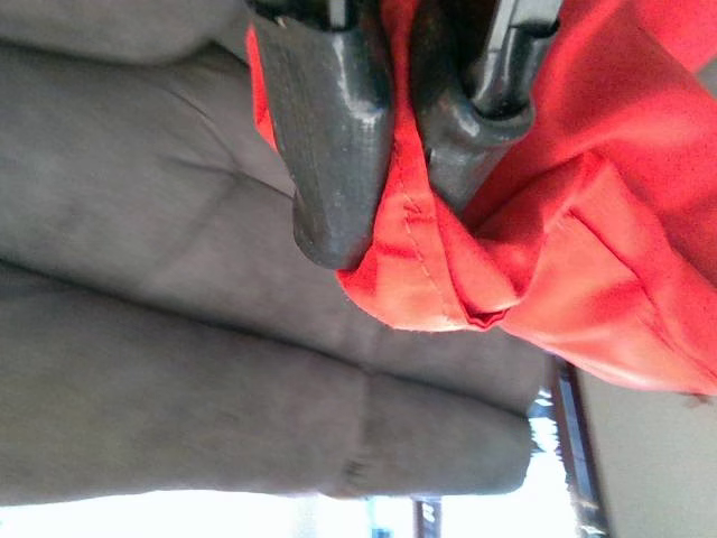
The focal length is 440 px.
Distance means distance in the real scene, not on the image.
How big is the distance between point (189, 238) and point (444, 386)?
60.3 cm

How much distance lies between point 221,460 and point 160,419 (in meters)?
0.113

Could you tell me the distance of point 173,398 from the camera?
0.490m

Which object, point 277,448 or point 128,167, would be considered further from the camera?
point 277,448

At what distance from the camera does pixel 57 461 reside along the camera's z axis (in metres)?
0.425

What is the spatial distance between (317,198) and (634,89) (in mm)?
89

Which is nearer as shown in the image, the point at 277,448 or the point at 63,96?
the point at 63,96

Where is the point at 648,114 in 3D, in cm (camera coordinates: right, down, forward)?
(7.0, -3.7, 10.7)

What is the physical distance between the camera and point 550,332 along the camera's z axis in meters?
0.132

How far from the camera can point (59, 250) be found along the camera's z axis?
0.442 metres

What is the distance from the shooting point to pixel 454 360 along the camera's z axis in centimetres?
92.2

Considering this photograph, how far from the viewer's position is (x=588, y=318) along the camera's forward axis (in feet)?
0.408

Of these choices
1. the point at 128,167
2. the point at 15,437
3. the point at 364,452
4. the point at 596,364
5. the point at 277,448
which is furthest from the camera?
the point at 364,452

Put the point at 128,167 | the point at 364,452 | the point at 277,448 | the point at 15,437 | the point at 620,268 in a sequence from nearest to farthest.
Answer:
1. the point at 620,268
2. the point at 15,437
3. the point at 128,167
4. the point at 277,448
5. the point at 364,452

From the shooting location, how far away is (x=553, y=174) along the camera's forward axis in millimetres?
94

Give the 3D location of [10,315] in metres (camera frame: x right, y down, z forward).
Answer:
(-0.321, 0.044, 0.399)

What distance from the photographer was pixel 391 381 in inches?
32.67

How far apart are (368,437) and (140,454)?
16.27 inches

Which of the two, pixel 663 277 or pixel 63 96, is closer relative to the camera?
pixel 663 277

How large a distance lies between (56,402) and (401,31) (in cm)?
48.8

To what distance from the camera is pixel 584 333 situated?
12.8 centimetres

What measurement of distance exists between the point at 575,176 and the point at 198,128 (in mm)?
502

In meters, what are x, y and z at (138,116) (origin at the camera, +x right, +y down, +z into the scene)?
(-0.238, -0.161, 0.466)
